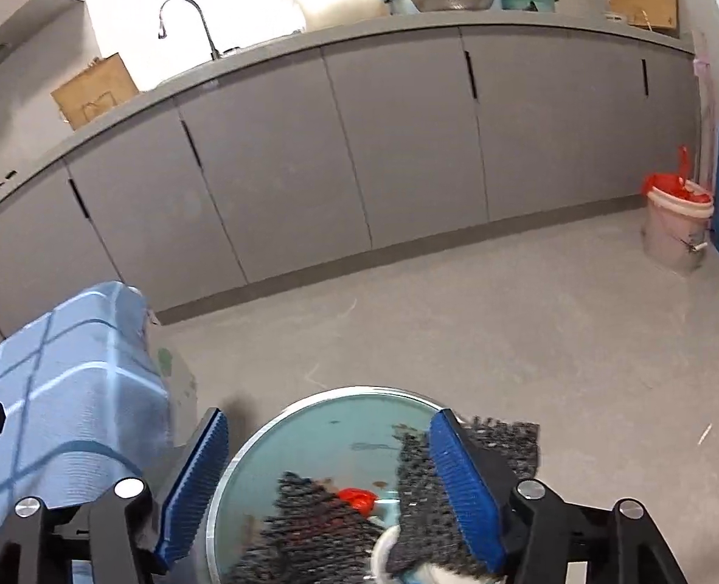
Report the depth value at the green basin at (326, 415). about 29.9cm
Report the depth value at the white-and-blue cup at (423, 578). about 17.2cm
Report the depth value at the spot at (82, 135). about 82.8cm
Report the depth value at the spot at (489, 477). about 8.0cm
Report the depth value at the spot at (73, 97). about 103.2cm
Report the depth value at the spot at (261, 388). about 90.3cm
